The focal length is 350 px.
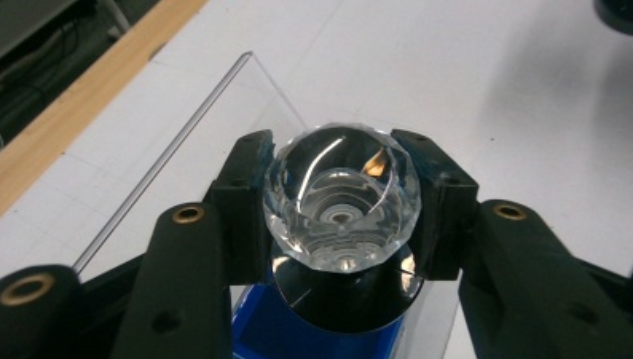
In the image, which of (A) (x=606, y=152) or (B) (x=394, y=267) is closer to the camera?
(B) (x=394, y=267)

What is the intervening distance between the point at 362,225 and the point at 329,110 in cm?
19.6

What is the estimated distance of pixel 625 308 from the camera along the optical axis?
0.220 feet

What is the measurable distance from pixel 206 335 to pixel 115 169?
27.1 cm

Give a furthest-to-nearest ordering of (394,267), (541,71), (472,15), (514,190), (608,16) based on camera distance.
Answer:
1. (472,15)
2. (541,71)
3. (514,190)
4. (608,16)
5. (394,267)

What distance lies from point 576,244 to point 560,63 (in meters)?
0.147

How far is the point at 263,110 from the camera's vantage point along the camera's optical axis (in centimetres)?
20.1

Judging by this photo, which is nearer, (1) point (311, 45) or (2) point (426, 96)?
(2) point (426, 96)

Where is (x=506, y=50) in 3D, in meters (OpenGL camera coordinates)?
(0.151, 0.103, -0.275)

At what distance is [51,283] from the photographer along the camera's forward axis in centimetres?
5.8

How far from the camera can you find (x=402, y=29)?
1.006 ft

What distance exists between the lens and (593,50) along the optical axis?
0.261 meters

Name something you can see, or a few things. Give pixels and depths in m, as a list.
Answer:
- stamp (342, 201): 0.091 m

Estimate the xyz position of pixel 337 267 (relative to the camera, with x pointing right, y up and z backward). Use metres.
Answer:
(0.005, -0.022, -0.086)

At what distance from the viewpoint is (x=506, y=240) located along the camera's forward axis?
0.068 meters

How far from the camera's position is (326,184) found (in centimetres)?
9.4

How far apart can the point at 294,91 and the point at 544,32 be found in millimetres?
208

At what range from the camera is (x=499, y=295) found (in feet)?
0.217
